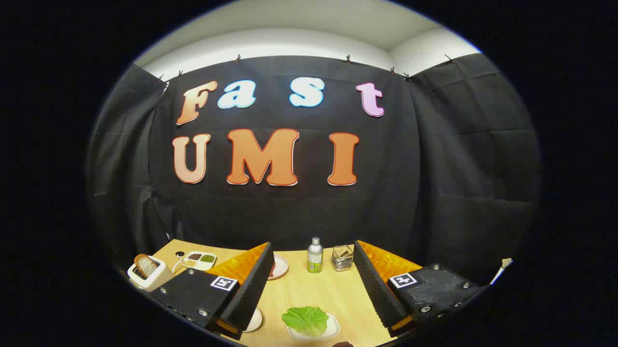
distance from the small bottle at (315, 255) to the surface at (313, 255):
0.7 cm
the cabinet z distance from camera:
no cabinet in this image
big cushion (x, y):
not in frame
divided white dish position in the image:
(200, 260)
the surface at (218, 120) depth:
75.6 cm
estimated depth of the surface at (329, 295):
40.0 cm
